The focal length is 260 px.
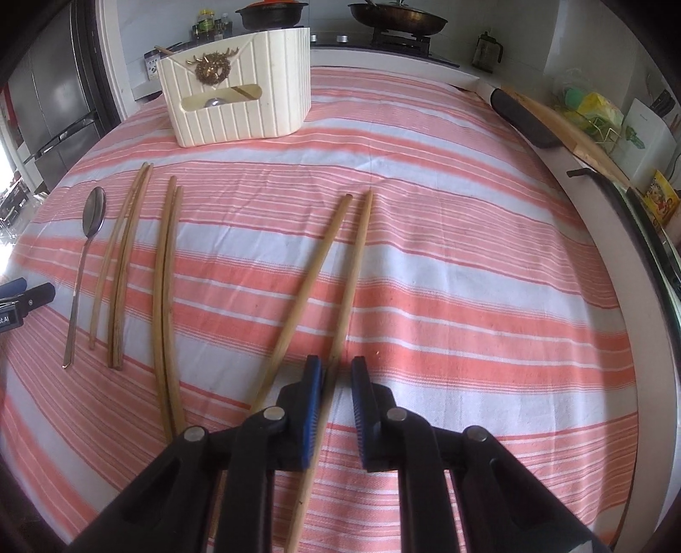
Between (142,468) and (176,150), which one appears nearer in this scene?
(142,468)

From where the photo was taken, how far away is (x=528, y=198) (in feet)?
0.699

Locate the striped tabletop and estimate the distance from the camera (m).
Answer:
[447, 264], 0.160 m

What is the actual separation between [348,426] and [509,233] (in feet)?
0.632

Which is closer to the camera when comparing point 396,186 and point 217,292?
point 217,292

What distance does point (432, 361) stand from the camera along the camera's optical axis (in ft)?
0.419

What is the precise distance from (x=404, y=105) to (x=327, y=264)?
321 millimetres

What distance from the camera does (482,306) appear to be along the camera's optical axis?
0.476 ft

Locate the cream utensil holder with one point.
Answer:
(238,81)

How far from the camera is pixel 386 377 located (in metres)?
0.122

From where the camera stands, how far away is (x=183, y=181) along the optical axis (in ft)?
0.664

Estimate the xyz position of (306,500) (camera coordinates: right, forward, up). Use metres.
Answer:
(-0.013, 0.091, -0.094)

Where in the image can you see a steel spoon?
(89, 232)

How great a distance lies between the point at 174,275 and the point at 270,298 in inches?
2.84

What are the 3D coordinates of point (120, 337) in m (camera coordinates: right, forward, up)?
(-0.137, 0.123, -0.028)

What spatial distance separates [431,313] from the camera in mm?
142

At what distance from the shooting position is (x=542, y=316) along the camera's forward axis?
0.141 metres

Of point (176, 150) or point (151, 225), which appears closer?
point (151, 225)

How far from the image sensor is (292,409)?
77 mm

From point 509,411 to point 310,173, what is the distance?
0.224 meters
